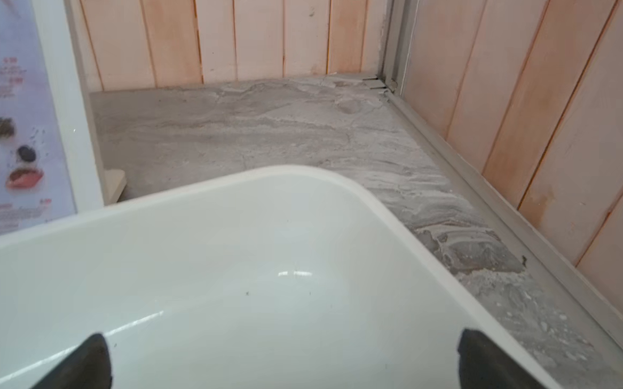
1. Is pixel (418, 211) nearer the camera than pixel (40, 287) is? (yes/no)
no
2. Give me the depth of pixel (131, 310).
7.9 in
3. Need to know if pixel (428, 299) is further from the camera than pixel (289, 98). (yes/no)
no
